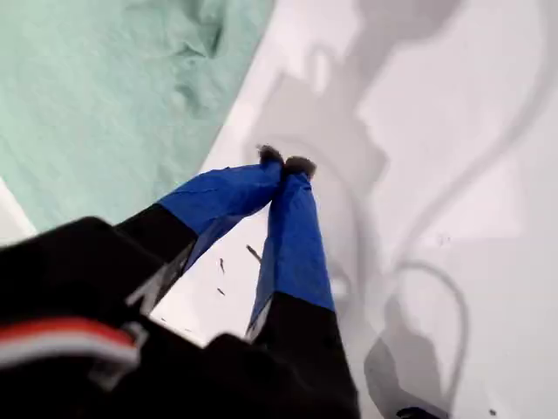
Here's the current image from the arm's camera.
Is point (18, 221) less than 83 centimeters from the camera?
Yep.
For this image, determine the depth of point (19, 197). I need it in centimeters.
Around 40.0 centimeters.
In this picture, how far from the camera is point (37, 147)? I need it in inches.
Close to 14.3 inches.
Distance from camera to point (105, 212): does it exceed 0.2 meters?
Yep.
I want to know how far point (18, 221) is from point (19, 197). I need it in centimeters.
approx 2.8 centimeters
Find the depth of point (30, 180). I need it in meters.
Its depth is about 0.382 meters.
